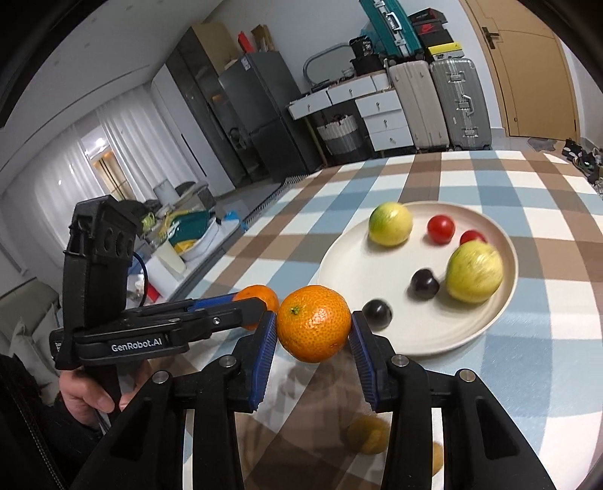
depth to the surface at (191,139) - 106.3 inches
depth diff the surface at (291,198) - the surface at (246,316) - 14.6 inches
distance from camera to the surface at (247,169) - 108.5 inches
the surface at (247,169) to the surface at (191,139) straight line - 43.0 inches
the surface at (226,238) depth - 31.8 inches
